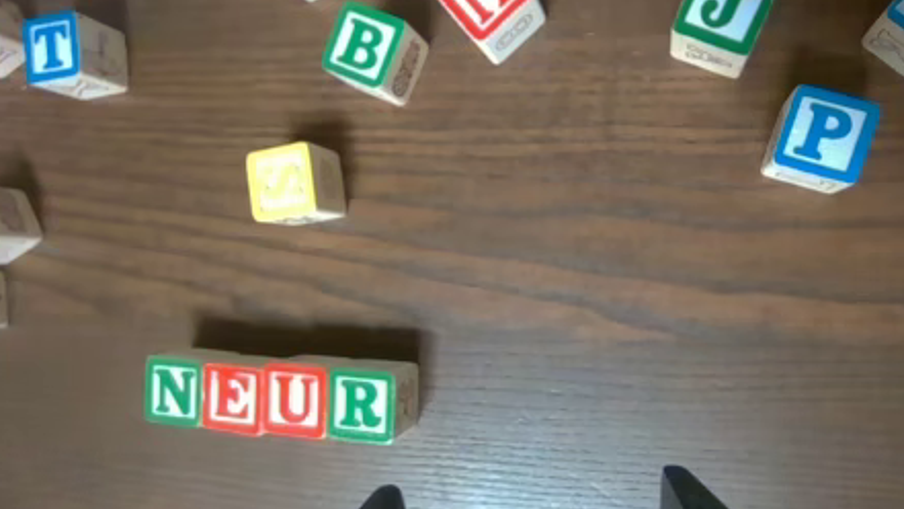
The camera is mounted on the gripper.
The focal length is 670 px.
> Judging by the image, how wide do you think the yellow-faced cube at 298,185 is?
0.038 m.
